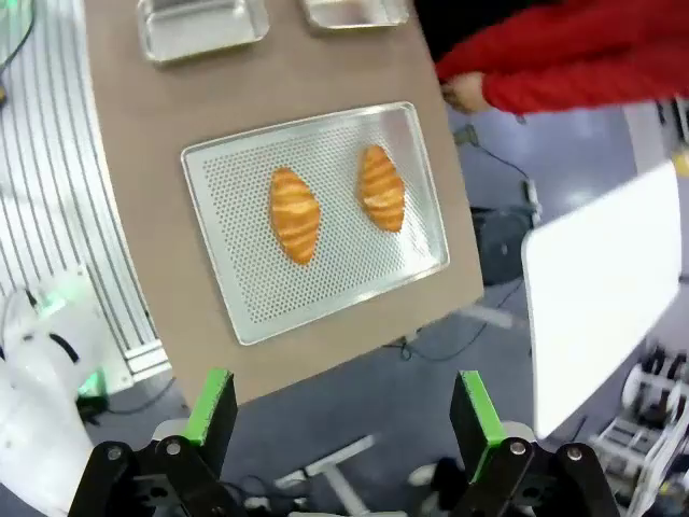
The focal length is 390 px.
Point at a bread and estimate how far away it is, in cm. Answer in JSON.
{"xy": [295, 210], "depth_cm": 54.7}
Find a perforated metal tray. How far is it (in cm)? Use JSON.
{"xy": [273, 295], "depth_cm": 59.5}
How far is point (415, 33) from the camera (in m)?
0.653
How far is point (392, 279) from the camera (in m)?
0.676
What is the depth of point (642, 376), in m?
2.950
